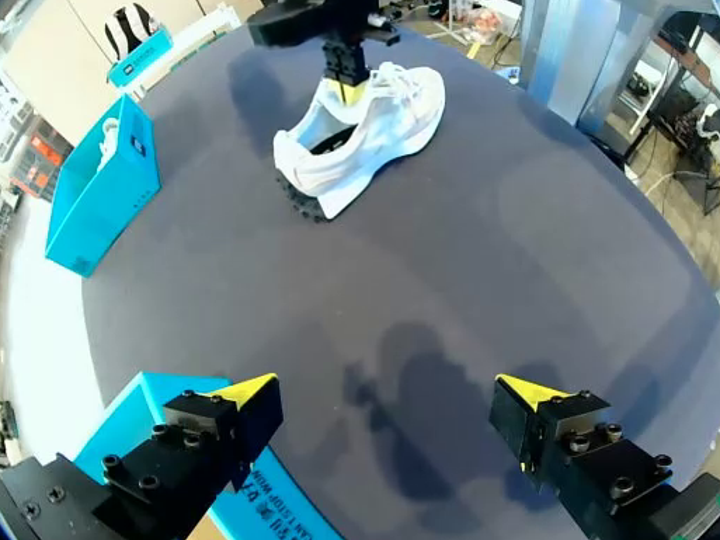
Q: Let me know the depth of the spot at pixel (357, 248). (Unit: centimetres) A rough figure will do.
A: about 36cm
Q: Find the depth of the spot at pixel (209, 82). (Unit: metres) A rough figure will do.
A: about 0.61m
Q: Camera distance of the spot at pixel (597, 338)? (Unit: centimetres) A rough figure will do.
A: about 26cm
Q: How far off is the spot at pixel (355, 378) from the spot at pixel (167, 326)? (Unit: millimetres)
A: about 301mm
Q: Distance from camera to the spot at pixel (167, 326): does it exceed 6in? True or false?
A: true
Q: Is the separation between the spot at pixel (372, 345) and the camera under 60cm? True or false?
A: true
